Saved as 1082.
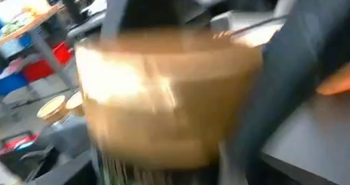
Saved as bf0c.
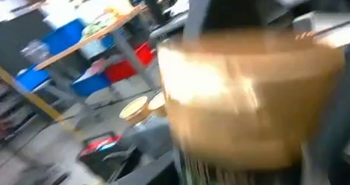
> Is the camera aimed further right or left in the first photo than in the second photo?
right
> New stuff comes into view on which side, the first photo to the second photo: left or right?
left
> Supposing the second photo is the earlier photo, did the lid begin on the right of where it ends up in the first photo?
yes
